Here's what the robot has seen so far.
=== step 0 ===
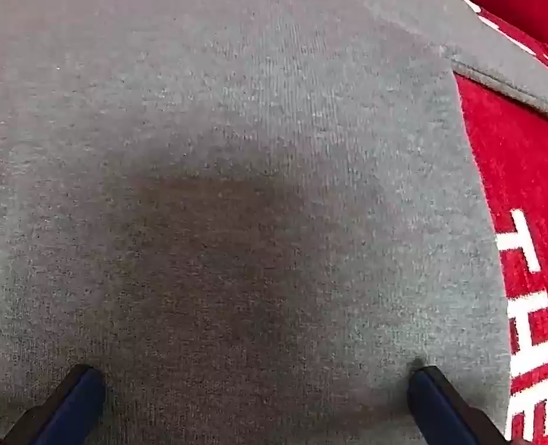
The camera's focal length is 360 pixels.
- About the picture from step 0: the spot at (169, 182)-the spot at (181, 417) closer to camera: spot at (181, 417)
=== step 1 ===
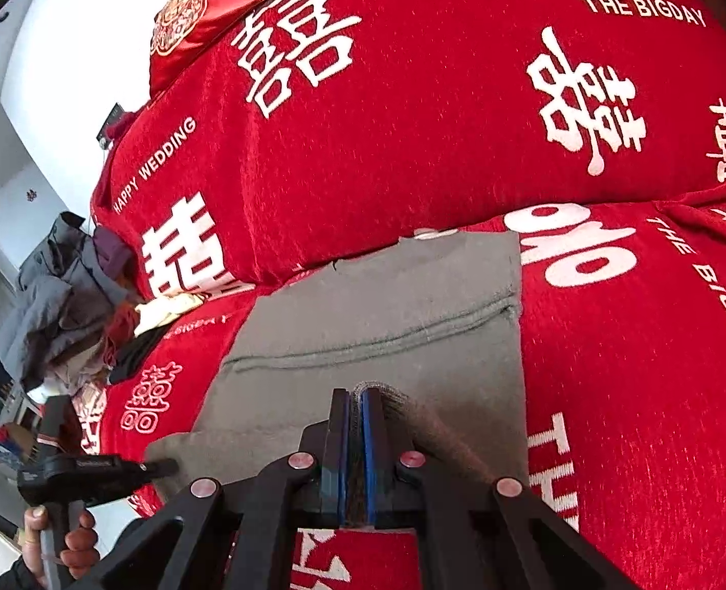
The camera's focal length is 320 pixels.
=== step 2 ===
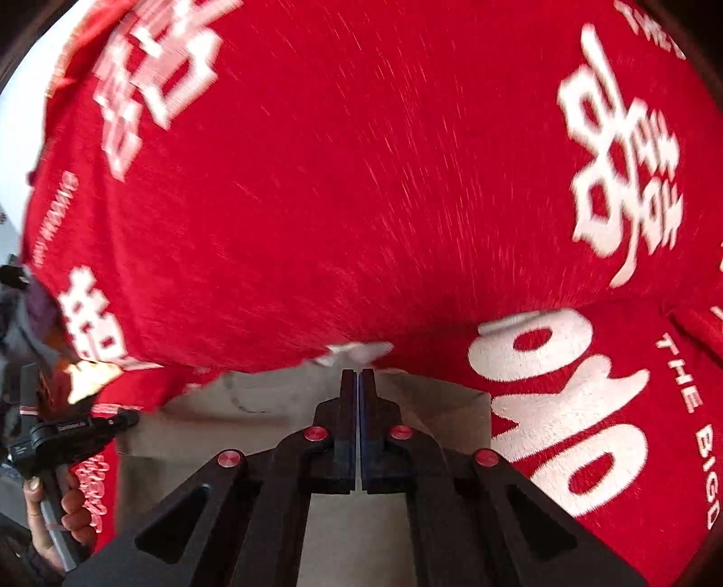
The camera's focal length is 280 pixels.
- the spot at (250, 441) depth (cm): 25.8
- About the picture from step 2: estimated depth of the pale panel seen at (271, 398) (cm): 29.3
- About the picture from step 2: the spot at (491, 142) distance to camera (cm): 13.4
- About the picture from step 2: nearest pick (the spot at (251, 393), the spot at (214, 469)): spot at (214, 469)
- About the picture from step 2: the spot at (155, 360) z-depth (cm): 39.6
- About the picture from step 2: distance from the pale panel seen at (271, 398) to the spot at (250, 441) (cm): 5.7
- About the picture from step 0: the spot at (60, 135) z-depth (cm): 13.6
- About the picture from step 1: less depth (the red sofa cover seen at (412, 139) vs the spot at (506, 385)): spot at (506, 385)
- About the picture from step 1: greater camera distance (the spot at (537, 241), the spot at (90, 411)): spot at (90, 411)
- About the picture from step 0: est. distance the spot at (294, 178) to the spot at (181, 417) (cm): 9.1
